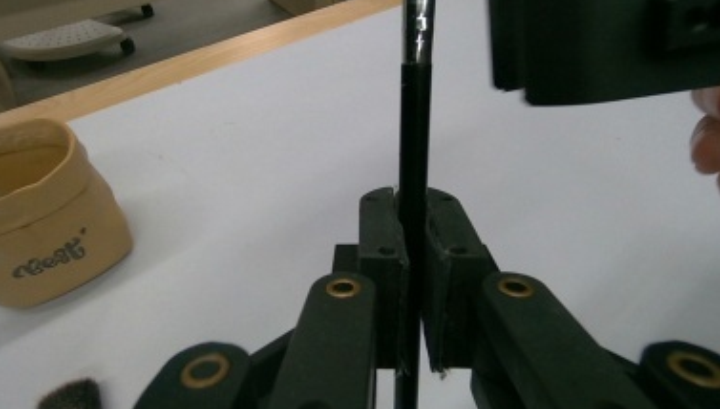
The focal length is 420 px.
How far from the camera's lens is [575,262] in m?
0.246

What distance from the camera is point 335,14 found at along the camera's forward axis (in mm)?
528

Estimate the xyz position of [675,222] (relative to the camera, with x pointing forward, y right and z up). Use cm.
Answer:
(26.2, 20.2, -1.2)

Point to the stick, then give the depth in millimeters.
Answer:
[415, 113], 87 millimeters

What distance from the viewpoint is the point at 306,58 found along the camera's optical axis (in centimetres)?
41.8

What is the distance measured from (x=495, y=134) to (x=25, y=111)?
1.463 feet

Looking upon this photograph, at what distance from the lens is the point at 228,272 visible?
25.1 centimetres

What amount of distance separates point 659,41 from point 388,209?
0.061 meters

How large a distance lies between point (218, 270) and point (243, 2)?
6.723 feet

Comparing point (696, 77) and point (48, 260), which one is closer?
point (696, 77)

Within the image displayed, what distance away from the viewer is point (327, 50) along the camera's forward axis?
1.398 feet

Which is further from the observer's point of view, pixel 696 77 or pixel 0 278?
pixel 0 278

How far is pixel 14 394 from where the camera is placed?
0.208 m

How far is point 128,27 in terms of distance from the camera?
1844 mm

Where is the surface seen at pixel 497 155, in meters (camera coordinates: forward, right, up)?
(0.311, 0.104, 0.037)

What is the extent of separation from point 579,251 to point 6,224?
30.8 centimetres

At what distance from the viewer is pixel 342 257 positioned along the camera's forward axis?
3.62 inches

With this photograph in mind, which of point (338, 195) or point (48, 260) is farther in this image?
point (338, 195)
